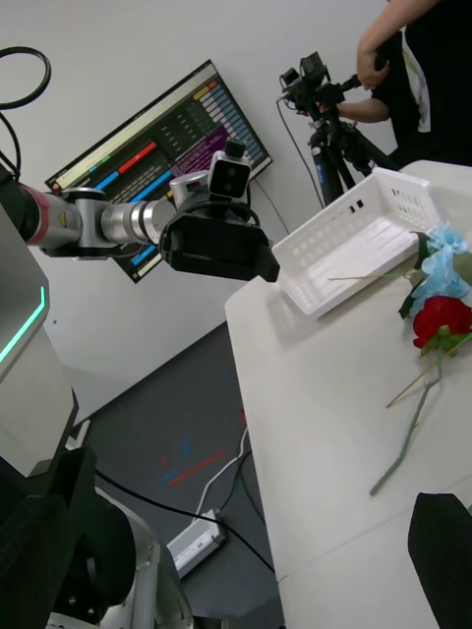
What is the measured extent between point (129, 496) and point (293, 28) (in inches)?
109.29

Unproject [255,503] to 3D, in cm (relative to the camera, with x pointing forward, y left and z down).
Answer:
(156.1, -9.8, 76.3)

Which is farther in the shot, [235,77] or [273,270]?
[235,77]

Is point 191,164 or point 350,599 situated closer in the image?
point 350,599

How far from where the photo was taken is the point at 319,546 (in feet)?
1.603

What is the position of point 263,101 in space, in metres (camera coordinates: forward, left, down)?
(2.291, -0.192, -1.279)

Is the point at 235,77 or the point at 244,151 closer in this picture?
the point at 244,151

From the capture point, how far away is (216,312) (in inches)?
113.56

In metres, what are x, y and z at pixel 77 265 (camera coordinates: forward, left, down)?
(2.548, 1.016, -0.331)

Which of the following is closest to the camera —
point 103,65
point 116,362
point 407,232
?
point 407,232

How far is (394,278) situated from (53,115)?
2.183 m

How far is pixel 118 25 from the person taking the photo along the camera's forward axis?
6.623 ft

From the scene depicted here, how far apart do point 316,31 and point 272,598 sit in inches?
107.46

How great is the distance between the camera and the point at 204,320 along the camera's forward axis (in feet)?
9.534

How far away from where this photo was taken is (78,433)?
10.079 ft

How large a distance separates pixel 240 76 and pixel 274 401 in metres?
2.131

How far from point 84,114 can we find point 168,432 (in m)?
1.923

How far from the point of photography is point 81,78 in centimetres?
209.9

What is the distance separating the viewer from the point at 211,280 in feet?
9.009

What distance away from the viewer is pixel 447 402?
1.703 feet

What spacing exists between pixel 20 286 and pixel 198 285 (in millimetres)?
2412

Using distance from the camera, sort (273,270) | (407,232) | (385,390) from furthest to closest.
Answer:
(407,232) > (385,390) > (273,270)

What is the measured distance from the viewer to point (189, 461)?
2026mm
